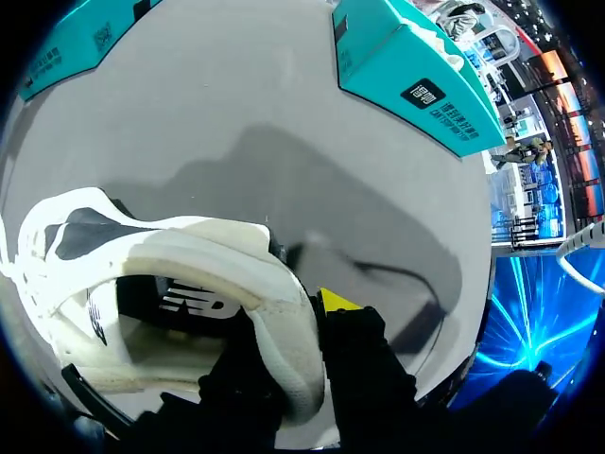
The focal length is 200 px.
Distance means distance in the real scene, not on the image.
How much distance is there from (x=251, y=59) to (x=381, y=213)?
0.884 feet

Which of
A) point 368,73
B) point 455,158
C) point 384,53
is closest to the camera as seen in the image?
point 384,53

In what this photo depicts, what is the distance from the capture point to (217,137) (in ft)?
0.582

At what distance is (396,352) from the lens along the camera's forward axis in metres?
0.242

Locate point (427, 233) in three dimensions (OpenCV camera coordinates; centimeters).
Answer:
(19.7, 2.5, 28.5)

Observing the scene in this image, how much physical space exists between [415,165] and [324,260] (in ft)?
0.727

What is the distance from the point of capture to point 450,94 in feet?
0.637

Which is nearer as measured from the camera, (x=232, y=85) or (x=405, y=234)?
(x=232, y=85)

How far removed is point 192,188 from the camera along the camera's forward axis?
0.165 m

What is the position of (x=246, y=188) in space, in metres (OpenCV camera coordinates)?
(-0.058, -0.028, 0.185)

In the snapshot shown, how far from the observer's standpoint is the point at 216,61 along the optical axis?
0.179 m

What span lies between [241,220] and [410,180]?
0.818 ft

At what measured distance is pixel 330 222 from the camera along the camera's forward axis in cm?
21.6

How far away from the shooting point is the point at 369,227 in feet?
0.775

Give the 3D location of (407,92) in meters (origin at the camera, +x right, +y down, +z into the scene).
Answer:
(0.145, -0.180, 0.221)

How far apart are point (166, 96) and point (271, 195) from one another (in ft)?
0.570

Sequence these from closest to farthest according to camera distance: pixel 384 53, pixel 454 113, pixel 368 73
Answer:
pixel 384 53 < pixel 368 73 < pixel 454 113

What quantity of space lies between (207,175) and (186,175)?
0.070ft

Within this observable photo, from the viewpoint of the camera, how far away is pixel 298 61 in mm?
223

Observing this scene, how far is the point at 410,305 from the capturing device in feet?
0.848

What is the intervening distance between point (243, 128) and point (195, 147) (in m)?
0.054

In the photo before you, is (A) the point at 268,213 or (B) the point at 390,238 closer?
(A) the point at 268,213

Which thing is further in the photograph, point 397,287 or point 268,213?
point 397,287
